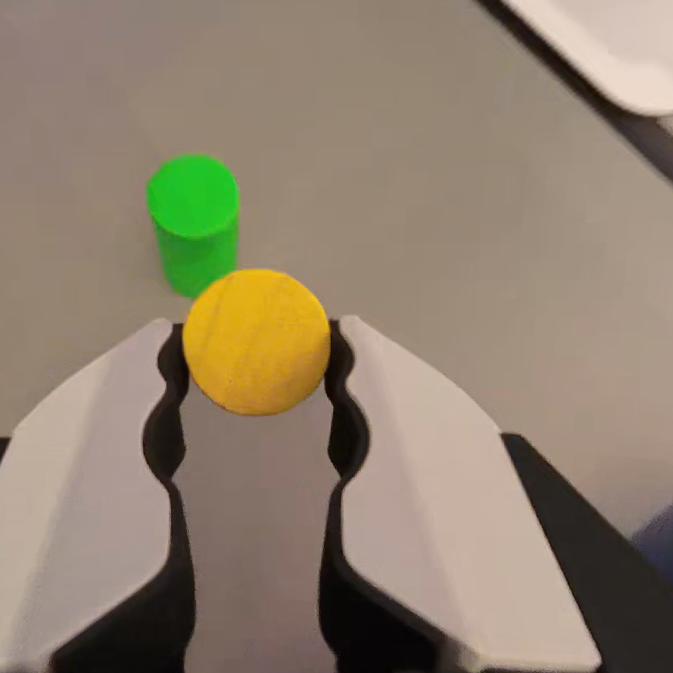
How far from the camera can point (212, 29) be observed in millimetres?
293

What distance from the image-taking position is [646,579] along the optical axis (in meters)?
0.076

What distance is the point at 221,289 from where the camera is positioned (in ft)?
0.396

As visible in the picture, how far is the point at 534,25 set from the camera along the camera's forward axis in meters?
0.321

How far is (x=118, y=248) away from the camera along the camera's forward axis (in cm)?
25.3

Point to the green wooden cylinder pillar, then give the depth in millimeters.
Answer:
[193,223], 198 millimeters

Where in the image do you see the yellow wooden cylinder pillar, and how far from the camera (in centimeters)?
[256,342], 12.1 centimeters

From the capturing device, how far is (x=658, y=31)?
33.3 centimetres

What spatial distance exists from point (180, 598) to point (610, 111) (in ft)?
1.059

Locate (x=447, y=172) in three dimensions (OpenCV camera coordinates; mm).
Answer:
(47, -75, 293)

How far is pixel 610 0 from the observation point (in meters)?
0.334

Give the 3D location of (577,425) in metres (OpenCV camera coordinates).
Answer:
(0.097, 0.039, 0.269)

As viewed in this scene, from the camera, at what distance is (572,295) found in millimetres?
286
